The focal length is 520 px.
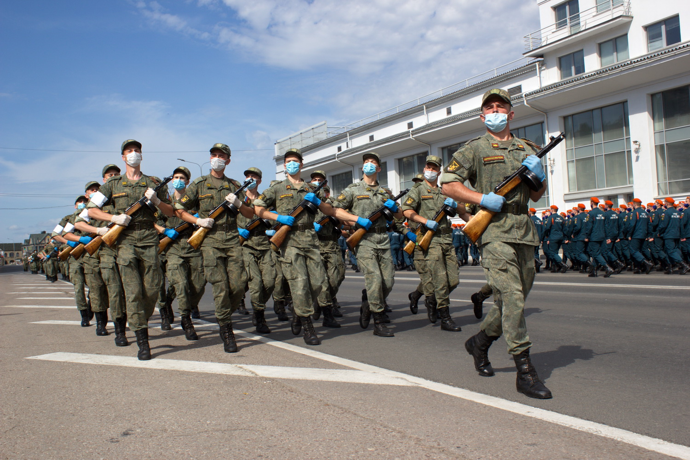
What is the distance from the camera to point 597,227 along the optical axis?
14500mm

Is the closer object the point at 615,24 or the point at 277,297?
the point at 277,297

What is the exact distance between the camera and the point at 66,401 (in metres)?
3.86

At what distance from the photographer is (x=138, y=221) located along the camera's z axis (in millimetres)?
5906

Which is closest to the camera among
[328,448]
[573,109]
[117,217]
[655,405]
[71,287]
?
[328,448]

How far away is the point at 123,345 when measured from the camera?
248 inches

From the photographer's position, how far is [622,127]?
2319 cm

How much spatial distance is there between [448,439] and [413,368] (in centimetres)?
170

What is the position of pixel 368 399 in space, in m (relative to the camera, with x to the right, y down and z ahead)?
(0.16, 1.17, 3.61)

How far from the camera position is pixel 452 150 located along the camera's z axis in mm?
31719

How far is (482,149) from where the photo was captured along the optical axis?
4250mm

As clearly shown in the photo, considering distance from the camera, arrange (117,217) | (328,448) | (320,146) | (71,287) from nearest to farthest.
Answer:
(328,448), (117,217), (71,287), (320,146)

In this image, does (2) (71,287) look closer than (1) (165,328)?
No

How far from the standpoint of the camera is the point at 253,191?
911 cm

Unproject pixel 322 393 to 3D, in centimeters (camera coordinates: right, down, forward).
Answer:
(-16, 119, 381)

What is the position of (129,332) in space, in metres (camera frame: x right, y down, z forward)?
(-3.05, 1.45, 7.42)

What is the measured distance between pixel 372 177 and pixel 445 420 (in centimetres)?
450

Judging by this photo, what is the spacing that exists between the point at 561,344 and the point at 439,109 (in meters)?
29.4

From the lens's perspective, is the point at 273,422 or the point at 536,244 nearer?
the point at 273,422

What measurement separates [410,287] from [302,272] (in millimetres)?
7137

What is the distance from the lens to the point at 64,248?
10.1 m

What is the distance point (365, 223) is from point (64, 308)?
8.24 m

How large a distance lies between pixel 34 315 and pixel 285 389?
8212 millimetres
